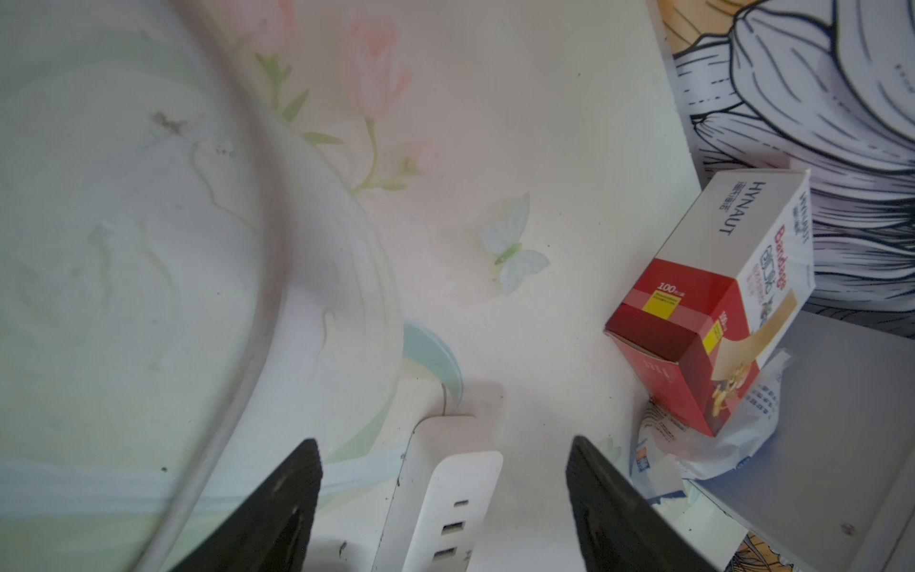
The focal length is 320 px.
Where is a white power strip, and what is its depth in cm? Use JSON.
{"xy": [449, 471], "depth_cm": 14.3}
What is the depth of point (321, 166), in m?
0.113
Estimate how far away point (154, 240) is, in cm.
9.7
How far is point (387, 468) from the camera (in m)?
0.158
